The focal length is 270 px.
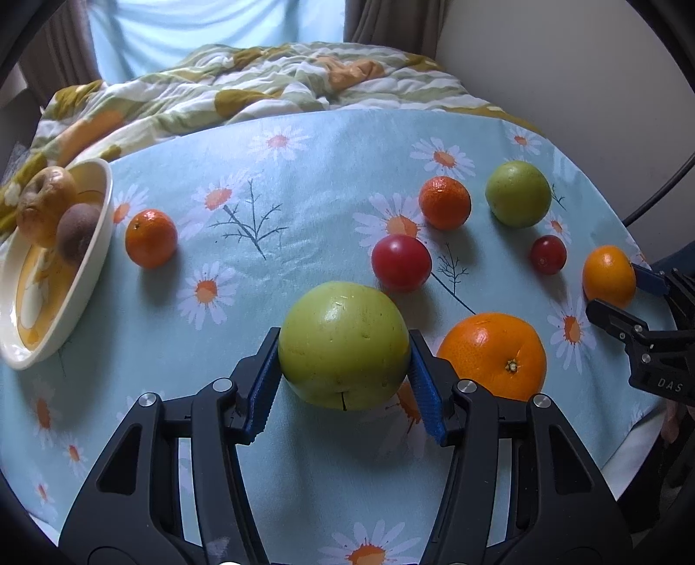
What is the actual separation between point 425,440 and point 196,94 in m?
0.812

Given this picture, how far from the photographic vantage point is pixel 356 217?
0.175 metres

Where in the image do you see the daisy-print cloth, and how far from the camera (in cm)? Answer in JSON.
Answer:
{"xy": [304, 174], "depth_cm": 19.2}

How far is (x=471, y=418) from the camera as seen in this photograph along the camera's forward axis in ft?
0.198

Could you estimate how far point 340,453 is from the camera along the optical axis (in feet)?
0.352

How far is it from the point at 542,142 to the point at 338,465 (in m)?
0.389

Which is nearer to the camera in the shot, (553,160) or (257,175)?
(257,175)

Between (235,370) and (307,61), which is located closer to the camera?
(235,370)

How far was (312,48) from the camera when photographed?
79.3 centimetres

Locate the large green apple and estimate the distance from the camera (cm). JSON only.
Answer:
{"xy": [343, 346], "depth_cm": 8.6}

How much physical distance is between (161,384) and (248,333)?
0.206 ft

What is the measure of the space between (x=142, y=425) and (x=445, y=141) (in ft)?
0.965

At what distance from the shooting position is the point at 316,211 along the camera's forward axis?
0.175m

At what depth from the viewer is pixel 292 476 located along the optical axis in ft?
0.325

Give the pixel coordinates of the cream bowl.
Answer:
(94, 270)

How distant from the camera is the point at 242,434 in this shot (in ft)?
0.200

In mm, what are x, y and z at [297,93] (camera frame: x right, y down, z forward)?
(-101, -360, 472)

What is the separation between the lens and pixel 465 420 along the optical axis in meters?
0.064

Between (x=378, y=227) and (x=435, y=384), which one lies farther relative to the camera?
(x=378, y=227)

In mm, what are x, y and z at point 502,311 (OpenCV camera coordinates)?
(101, 29, 150)
